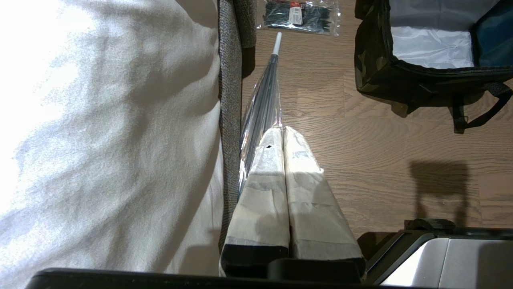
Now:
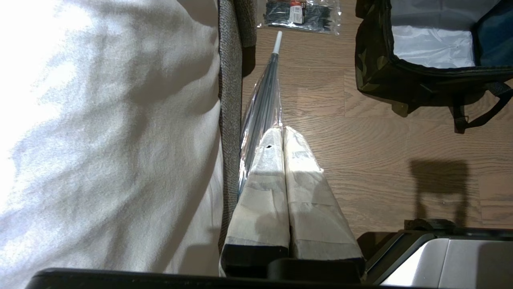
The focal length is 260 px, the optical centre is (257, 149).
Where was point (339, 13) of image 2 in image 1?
[338, 14]
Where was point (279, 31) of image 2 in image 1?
[279, 32]
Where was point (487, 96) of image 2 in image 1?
[486, 96]
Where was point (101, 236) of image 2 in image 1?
[103, 235]
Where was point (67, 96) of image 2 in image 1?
[69, 97]
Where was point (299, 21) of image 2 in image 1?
[299, 22]
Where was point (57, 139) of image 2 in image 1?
[59, 139]
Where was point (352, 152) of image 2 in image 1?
[351, 153]
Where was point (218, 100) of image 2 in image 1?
[218, 101]
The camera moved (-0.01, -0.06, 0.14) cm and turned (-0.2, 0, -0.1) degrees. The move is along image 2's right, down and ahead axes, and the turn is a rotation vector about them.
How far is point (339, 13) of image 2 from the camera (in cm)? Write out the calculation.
In image 1: (338, 14)
Lens distortion: small
Without the rotation = (338, 14) rotated by (0.2, 0, 0.1) degrees = (338, 13)
Disparity in x = 338 - 339 = -1 px, too small to triangulate
Estimated depth ≈ 71.6 cm
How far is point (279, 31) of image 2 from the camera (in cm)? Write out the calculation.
In image 1: (279, 32)
Lens distortion: small
Without the rotation = (279, 32) rotated by (0.2, 0, 0.1) degrees = (279, 31)
Disparity in x = 279 - 279 = 0 px, too small to triangulate
Estimated depth ≈ 71.4 cm
